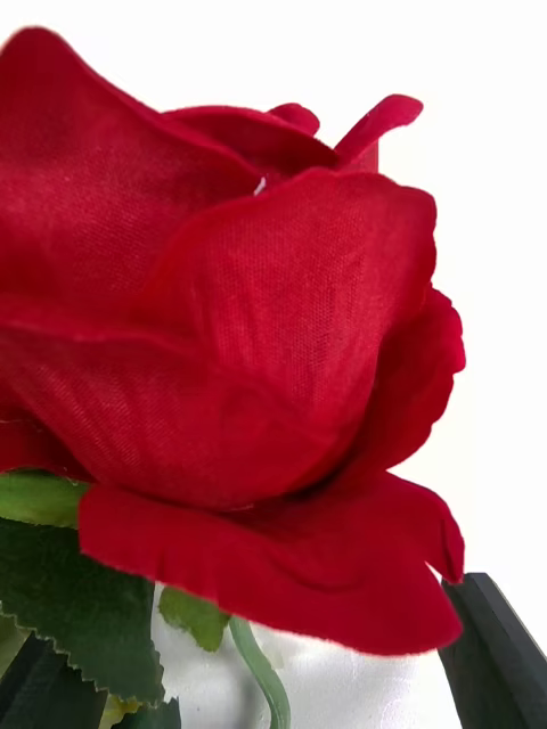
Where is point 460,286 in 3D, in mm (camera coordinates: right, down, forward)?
(48, -20, 110)

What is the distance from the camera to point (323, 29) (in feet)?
0.352

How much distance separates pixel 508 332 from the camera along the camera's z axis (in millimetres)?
112

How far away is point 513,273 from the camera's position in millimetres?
112

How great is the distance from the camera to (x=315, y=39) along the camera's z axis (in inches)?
4.22

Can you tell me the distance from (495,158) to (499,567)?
103 mm

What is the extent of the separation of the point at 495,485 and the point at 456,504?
1.1 cm

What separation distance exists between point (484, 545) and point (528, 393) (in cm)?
4.0

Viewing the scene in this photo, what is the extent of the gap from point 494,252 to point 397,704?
0.376 feet

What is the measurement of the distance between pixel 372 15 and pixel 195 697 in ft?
0.561

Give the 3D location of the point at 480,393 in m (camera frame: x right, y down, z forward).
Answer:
(0.053, 0.007, 0.111)

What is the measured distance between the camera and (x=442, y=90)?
0.110m

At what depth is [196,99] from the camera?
0.105 meters

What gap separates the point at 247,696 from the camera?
0.352 ft

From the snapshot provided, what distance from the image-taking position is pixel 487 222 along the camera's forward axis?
0.365 feet

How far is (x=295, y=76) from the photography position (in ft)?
0.350

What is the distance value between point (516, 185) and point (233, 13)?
8.1 cm

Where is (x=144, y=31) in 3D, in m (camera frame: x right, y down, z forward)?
(-0.029, -0.078, 0.103)
